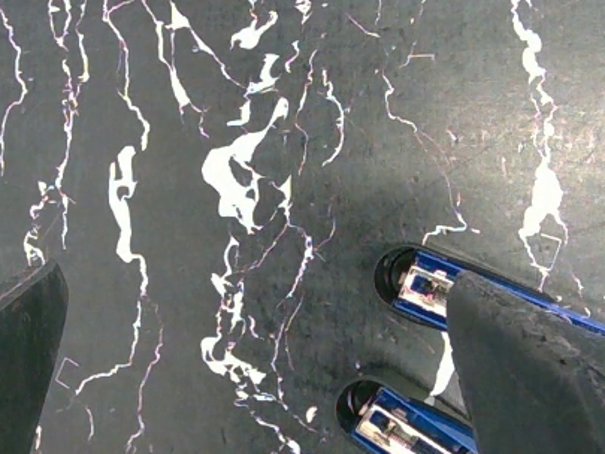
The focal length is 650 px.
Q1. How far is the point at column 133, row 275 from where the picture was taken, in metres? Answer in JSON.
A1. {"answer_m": 0.290}

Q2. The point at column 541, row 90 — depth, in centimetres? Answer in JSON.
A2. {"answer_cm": 25.2}

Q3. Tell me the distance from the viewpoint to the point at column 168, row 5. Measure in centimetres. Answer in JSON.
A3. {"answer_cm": 28.1}

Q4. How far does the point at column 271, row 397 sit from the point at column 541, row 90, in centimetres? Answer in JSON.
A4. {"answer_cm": 16.7}

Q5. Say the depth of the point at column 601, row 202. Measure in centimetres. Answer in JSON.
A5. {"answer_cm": 25.0}

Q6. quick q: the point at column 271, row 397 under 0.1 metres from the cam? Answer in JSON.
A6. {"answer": false}

